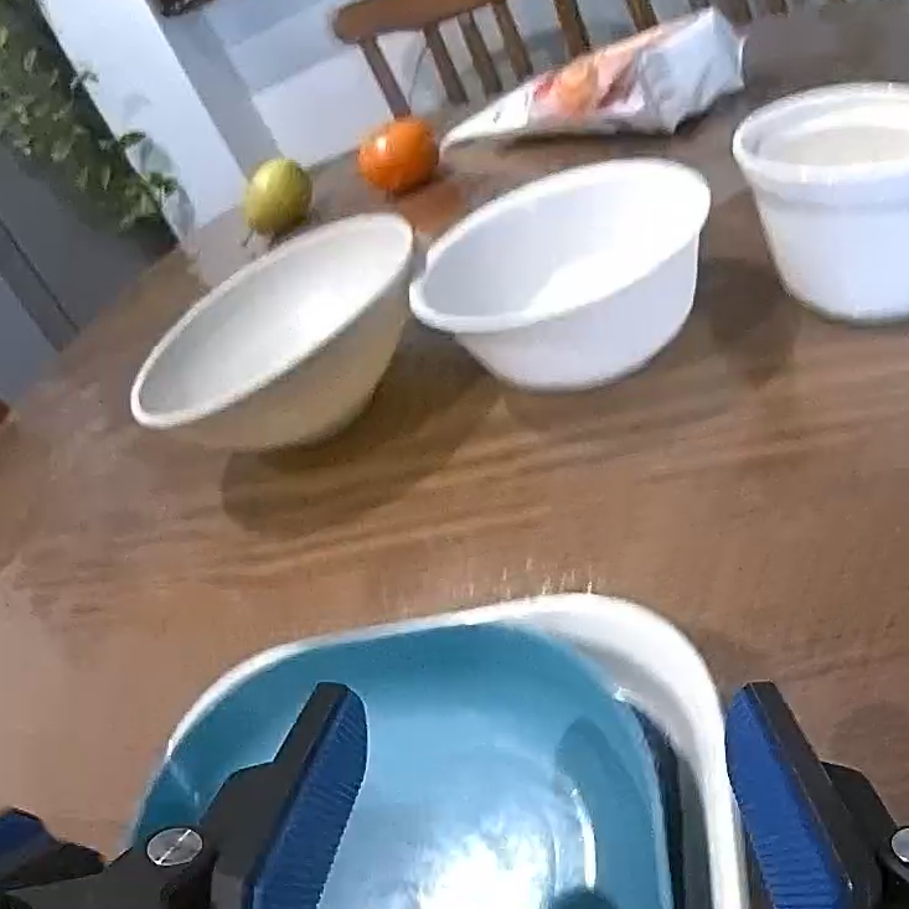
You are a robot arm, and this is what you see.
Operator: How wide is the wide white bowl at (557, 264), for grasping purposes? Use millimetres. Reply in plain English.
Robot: Roughly 88 millimetres.
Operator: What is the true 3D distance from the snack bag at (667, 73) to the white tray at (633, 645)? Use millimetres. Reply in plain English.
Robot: 373 millimetres or so.
